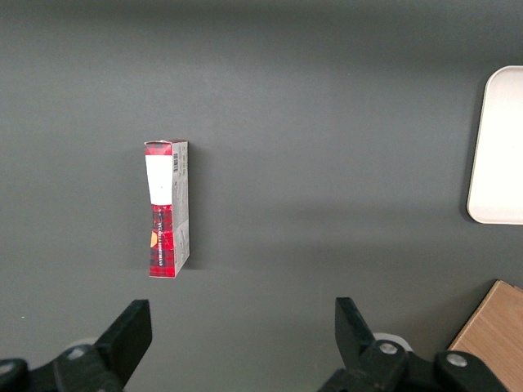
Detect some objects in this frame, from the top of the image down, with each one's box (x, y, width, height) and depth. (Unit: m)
white tray: [467, 66, 56, 159]; 0.540 m
red white box: [145, 140, 45, 138]; 0.431 m
brown wooden box: [449, 280, 74, 112]; 0.537 m

